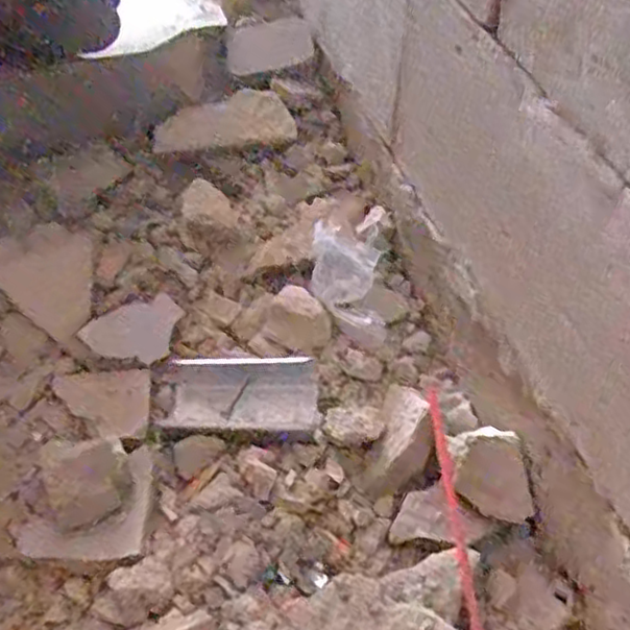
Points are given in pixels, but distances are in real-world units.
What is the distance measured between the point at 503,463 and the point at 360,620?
0.569 ft

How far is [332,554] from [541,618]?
17.5cm

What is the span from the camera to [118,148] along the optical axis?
0.843 m

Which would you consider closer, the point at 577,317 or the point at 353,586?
the point at 577,317

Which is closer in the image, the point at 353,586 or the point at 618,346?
the point at 618,346

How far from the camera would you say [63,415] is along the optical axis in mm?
698

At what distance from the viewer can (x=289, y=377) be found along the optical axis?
0.737 m

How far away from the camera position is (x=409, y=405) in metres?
0.673

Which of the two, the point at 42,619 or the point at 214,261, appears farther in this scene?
the point at 214,261

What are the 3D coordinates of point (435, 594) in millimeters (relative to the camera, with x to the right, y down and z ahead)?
(95, 220, 591)

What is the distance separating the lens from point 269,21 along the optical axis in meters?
0.927

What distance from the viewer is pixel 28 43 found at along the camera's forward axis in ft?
2.399

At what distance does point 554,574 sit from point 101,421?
16.50 inches

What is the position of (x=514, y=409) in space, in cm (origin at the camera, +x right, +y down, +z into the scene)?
(16.8, 7.9, 62.6)

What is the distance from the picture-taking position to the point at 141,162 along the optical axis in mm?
851

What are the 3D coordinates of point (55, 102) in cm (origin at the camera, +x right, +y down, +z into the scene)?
(-27.8, -22.8, 78.2)

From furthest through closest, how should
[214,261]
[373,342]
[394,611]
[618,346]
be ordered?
1. [214,261]
2. [373,342]
3. [394,611]
4. [618,346]

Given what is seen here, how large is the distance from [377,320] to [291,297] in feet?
0.297

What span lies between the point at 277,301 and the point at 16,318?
273 millimetres

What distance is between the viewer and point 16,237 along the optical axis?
2.584ft

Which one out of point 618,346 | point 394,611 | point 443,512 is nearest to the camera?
point 618,346

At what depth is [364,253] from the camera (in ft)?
2.552

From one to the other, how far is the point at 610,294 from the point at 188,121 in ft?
1.956
